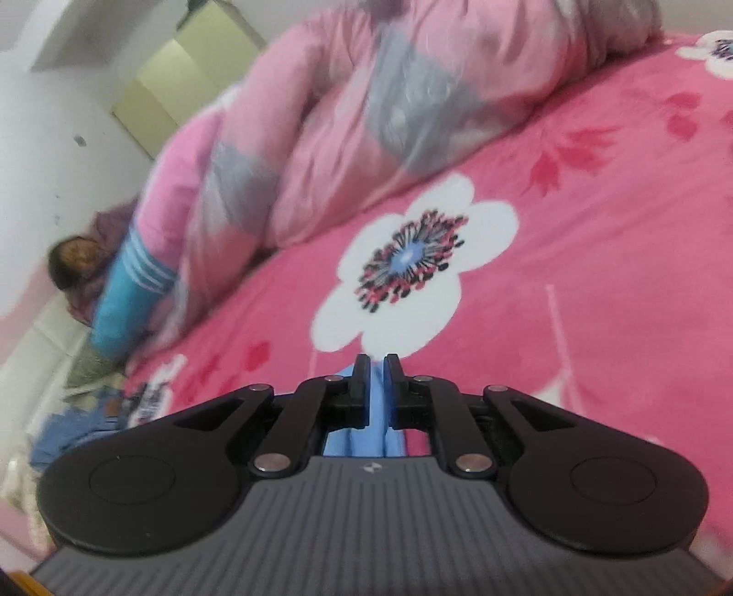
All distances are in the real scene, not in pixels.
### distance the spot at (461, 212) and the spot at (529, 365)
Roughly is fine.
21 centimeters

### how far the spot at (138, 128) from the spot at (475, 160)
Roughly is fine.
236 centimeters

### When you look at this photo, can you tell me which of the two, the spot at (138, 128) or the spot at (529, 365), is positioned farther away from the camera that took it?
the spot at (138, 128)

### Of the spot at (465, 355) and the spot at (407, 284), which one is farther from the camera?
the spot at (407, 284)

